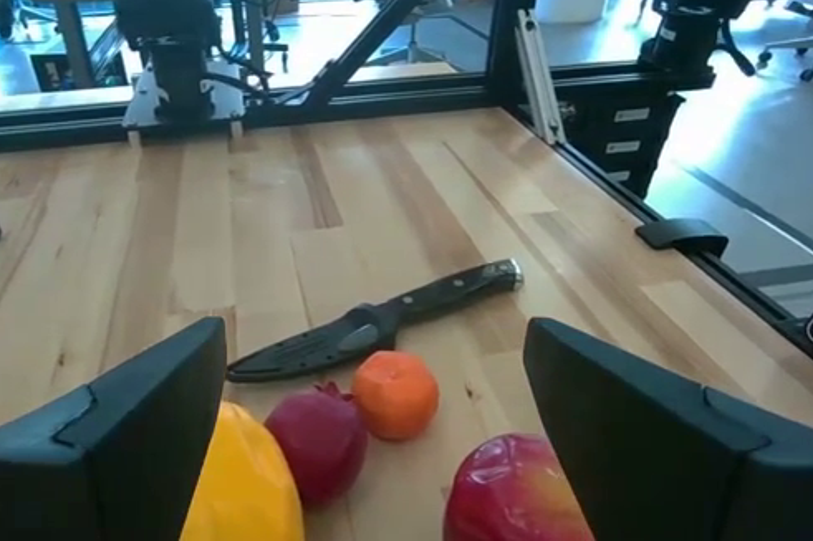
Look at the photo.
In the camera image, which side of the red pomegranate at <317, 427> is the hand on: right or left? right
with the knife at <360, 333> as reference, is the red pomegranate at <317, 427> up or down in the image down
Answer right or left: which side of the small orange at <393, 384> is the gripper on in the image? left
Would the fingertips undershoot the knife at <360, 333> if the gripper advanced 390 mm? no
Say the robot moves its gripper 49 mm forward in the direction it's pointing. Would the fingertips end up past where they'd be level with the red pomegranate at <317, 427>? no
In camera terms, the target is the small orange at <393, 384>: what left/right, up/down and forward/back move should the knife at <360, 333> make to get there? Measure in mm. right 13, then down 16, then back 51
